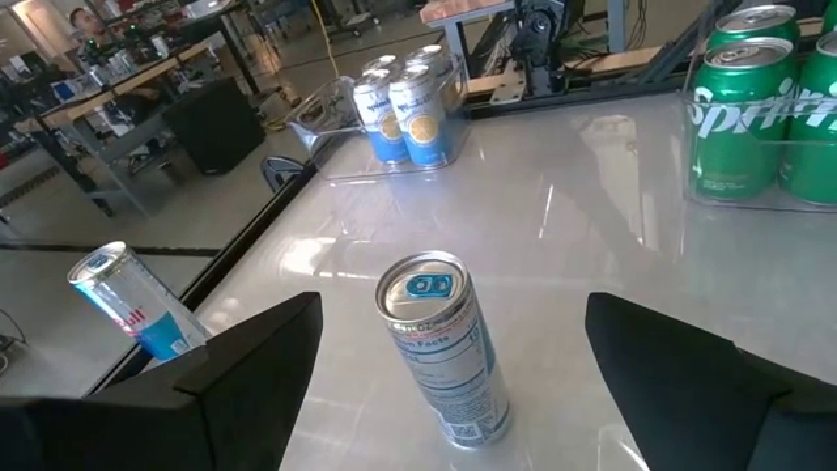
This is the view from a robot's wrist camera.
**Question:** If the photo were rotated 180 degrees, which side of the blue soda can @ (x=373, y=105) would the green can @ (x=746, y=80) be on, left or right?
**Answer:** left

**Question:** Nudge the green can @ (x=746, y=80) a little rightward in the picture: are the blue soda can @ (x=373, y=105) and the green can @ (x=746, y=80) then closer together or further apart?
**Answer:** further apart

